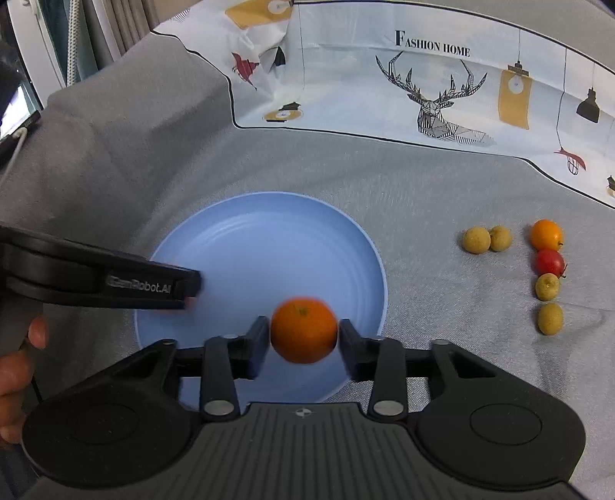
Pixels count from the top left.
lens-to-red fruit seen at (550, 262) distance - 8.1 in
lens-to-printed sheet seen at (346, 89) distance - 17.3 in
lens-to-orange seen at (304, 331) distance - 4.7 in
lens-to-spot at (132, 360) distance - 2.9 in
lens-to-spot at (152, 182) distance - 11.2 in
